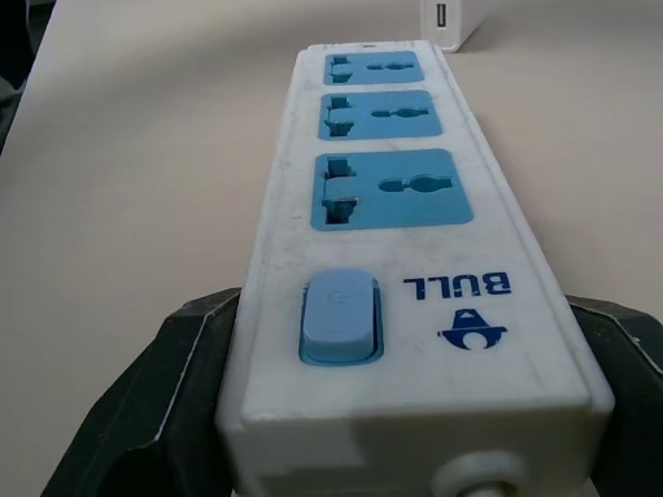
Pixel (x=363, y=336) lies at roughly 7 cm from the camera.
In camera coordinates, pixel (x=297, y=258) has a depth of 9 cm.
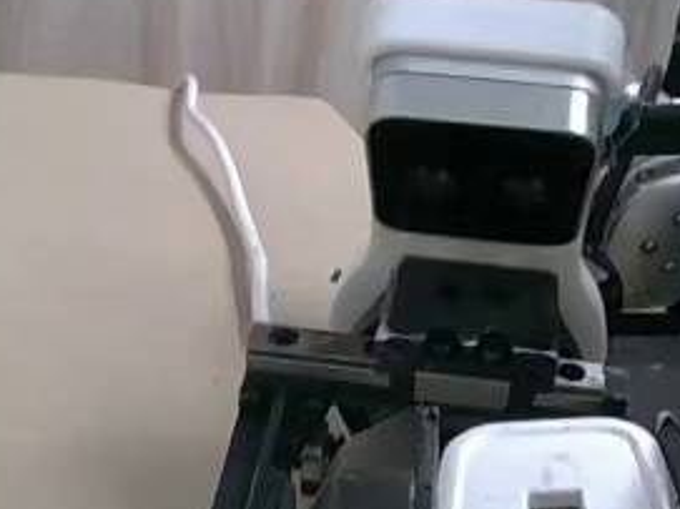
Pixel (x=570, y=251) lies at roughly 21 cm from the camera.
In camera coordinates, pixel (x=380, y=364) has a depth of 20 cm.
